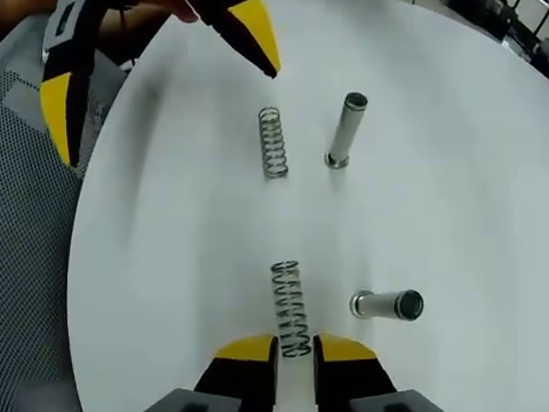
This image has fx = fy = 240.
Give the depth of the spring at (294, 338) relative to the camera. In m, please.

0.122 meters

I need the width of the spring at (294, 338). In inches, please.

0.6 inches

